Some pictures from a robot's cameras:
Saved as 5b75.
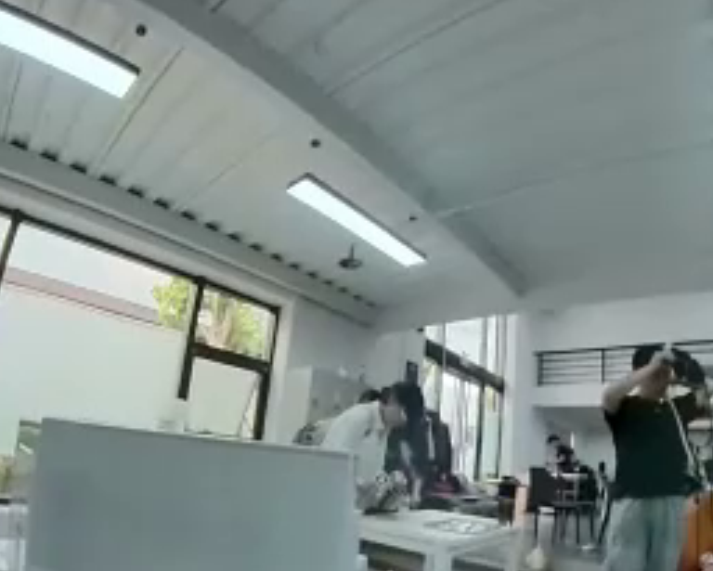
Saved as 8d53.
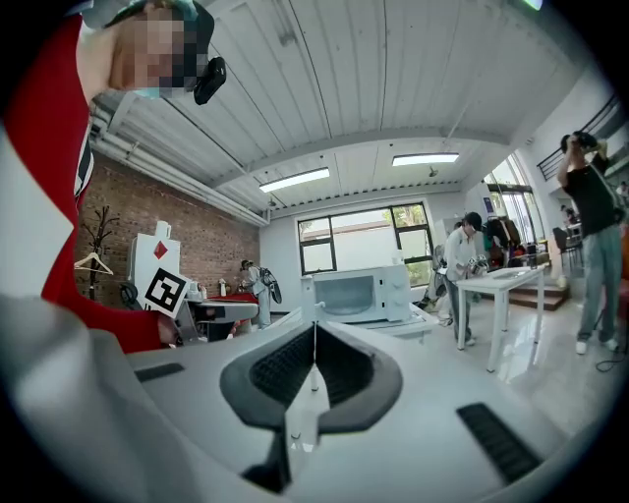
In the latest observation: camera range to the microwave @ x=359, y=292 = 0.62 meters
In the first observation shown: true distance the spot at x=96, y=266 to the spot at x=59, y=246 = 0.32 meters
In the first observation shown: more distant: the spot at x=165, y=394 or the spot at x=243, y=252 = the spot at x=243, y=252
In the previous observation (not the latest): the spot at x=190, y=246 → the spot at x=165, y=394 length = 1.25 meters
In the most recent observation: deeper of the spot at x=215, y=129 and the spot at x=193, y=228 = the spot at x=193, y=228
